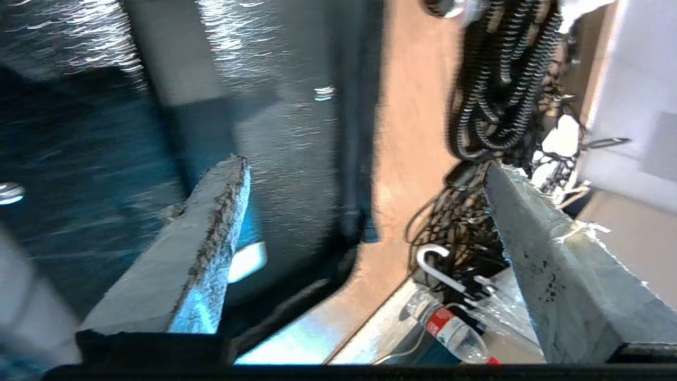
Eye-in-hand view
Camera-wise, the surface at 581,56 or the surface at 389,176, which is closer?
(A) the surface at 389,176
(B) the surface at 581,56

A

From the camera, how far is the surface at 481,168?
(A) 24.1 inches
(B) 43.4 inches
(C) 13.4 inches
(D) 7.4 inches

A

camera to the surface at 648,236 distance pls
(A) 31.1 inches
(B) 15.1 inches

A

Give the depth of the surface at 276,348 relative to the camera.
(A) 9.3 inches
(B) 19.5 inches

B

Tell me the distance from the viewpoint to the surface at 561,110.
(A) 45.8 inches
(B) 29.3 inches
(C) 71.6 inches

B

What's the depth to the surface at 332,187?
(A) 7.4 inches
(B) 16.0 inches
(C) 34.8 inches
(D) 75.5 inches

B

